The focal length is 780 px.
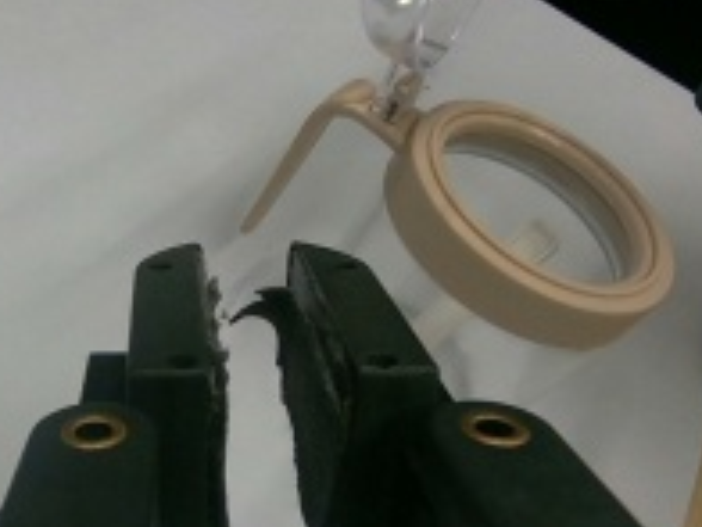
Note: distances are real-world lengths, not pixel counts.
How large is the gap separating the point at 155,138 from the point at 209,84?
2.21 inches

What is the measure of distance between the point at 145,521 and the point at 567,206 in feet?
0.704

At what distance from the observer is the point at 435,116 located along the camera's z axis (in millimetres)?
233

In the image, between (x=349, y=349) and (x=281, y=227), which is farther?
(x=281, y=227)

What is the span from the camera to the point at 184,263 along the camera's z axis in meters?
0.108

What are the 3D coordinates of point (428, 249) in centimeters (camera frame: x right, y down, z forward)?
(1.8, -0.3, 20.7)

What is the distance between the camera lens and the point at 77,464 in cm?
6.6

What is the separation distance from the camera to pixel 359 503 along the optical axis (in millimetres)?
84

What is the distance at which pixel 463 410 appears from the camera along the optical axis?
8.1 cm

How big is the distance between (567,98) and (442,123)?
12.54 inches

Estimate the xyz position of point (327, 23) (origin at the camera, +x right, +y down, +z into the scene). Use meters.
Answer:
(-0.015, -0.136, 0.460)

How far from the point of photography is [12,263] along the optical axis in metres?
0.246

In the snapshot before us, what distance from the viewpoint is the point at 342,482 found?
8.4 centimetres

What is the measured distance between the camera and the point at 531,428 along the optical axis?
0.080m

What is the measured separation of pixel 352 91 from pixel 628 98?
15.04 inches

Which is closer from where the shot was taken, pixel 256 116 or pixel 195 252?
pixel 195 252

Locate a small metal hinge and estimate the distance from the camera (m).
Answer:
[399, 95], 0.221 m

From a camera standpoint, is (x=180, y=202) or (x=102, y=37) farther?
(x=102, y=37)
